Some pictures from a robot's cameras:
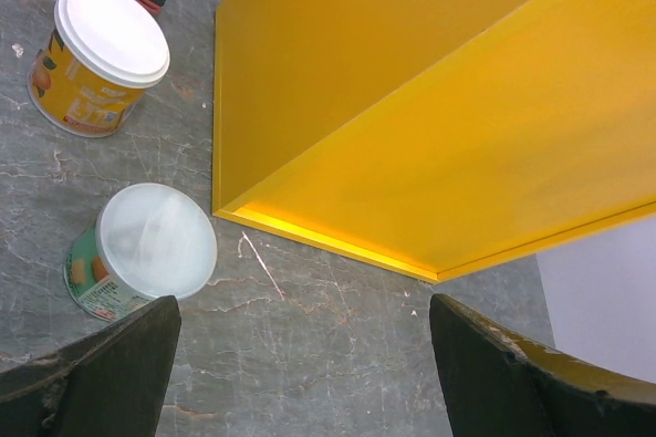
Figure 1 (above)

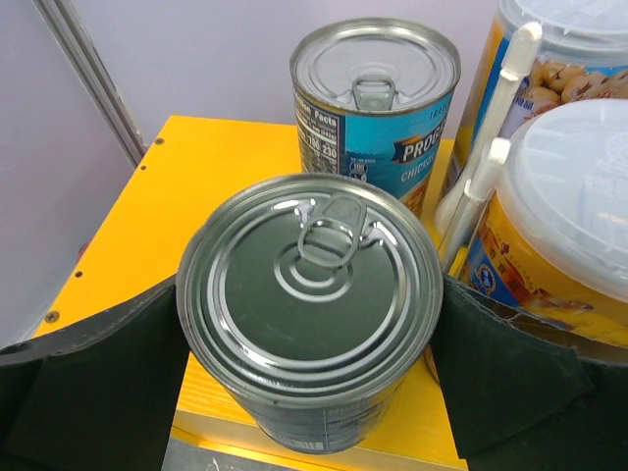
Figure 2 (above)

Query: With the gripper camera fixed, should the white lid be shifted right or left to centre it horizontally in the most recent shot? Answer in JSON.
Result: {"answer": "left"}
